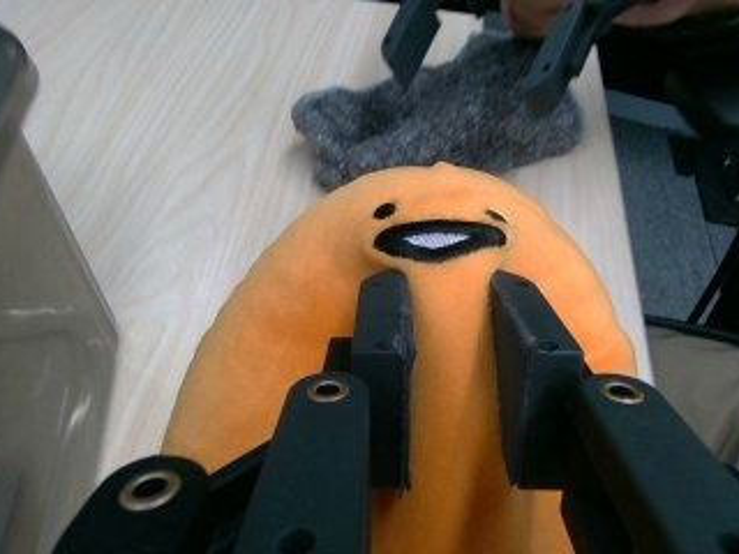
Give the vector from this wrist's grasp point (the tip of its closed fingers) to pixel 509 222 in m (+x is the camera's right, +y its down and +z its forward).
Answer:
(0.016, -0.020, 0.001)

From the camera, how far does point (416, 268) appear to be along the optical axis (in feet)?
0.34

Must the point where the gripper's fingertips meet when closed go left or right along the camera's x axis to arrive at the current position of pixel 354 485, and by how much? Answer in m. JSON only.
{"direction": "left", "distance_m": 0.018}

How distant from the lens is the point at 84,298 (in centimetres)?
20.4

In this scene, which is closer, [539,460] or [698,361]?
[539,460]

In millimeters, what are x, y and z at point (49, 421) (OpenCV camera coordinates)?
(-113, 51, 184)

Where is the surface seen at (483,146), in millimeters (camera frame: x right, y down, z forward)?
(64, -73, 276)

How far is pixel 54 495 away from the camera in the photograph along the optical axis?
18.4cm

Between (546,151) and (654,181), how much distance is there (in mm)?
1184

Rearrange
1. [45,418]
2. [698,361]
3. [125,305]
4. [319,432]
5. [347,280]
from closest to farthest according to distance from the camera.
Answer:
1. [319,432]
2. [347,280]
3. [45,418]
4. [125,305]
5. [698,361]

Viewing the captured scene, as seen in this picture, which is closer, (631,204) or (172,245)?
(172,245)

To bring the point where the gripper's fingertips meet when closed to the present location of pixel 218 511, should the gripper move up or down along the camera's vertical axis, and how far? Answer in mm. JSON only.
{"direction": "down", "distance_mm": 23}

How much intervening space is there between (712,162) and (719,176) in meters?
0.06

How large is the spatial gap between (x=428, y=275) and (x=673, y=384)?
318 millimetres

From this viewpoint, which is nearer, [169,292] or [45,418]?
[45,418]

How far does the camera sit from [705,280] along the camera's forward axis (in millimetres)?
1095

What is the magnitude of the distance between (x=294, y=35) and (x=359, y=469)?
1.330 ft

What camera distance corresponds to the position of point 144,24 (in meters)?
0.40

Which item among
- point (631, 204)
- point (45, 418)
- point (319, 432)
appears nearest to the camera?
point (319, 432)

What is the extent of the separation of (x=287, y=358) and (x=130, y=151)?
0.858ft

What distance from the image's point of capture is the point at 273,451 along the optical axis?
6.0 centimetres

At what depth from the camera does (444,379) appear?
0.301ft

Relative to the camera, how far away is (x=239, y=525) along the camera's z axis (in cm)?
6.5

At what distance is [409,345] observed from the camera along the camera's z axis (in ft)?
0.27

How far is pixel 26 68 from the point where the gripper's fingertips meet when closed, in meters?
0.13

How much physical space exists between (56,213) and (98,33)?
0.28 meters

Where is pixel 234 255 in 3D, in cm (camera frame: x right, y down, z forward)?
(-6.9, -1.1, 26.5)
